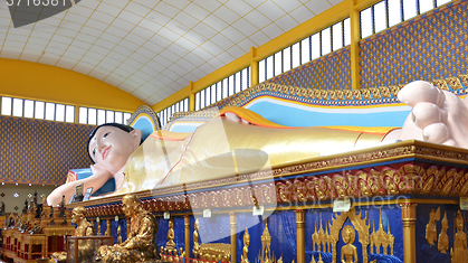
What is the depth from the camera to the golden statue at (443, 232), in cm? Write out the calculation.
Edges: (445, 211), (445, 253)
True size parallel to the image plane ≈ 37.5 cm
Apparent size = 253 - 211 = 42 px
Focal length ≈ 430 px
Distance from the camera = focal length * true size / apparent size = 430 * 37.5 / 42 = 383.9 cm
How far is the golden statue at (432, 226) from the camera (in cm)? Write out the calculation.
Edges: (438, 207), (433, 245)
True size parallel to the image plane ≈ 33.6 cm
Apparent size = sqrt((438 - 433)^2 + (245 - 207)^2) = 38 px
Distance from the camera = focal length * true size / apparent size = 430 * 33.6 / 38 = 380.2 cm
